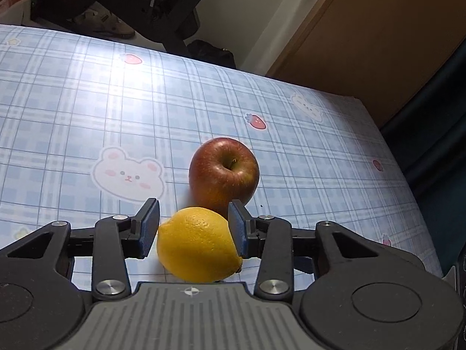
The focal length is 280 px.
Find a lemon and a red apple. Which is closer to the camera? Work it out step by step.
Lemon: pixel (194, 242), depth ≈ 17.3 cm
Red apple: pixel (223, 168), depth ≈ 21.7 cm
Comparison: 17.3 < 21.7
Answer: lemon
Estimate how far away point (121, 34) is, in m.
1.109
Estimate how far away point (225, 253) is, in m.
0.174
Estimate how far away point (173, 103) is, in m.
0.317
